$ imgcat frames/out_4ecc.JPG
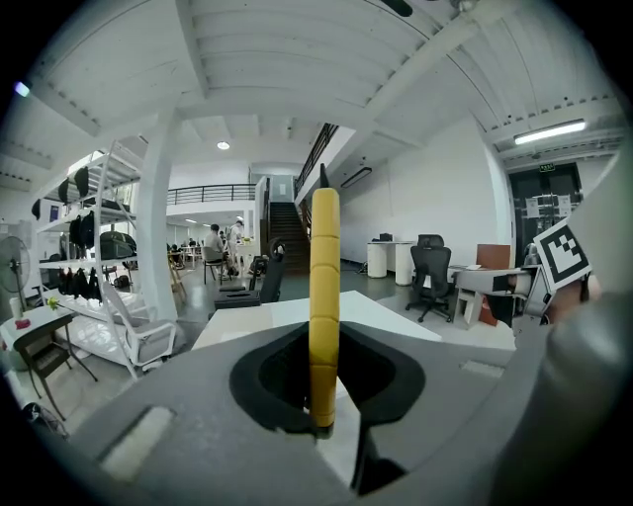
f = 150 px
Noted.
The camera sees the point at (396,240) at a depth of 9.8 feet.
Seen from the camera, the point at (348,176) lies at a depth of 12.9 feet.
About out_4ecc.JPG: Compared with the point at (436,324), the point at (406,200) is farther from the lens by 3.7 feet.
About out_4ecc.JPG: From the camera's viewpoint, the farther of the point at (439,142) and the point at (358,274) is the point at (358,274).
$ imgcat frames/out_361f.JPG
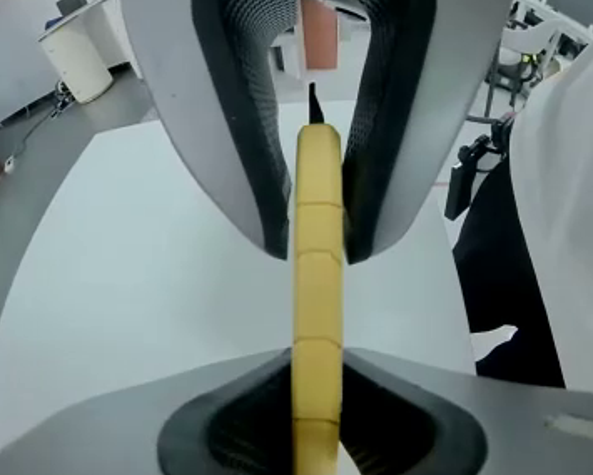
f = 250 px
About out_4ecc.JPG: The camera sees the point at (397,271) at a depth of 7.9 feet.
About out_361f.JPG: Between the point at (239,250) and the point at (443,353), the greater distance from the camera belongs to the point at (239,250).
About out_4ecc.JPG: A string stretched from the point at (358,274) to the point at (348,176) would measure 8.8 feet.
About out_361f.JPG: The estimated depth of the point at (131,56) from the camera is 5.0 feet.
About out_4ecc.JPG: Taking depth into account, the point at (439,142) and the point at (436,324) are 9.0 feet apart.
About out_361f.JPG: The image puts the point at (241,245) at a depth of 0.9 feet.
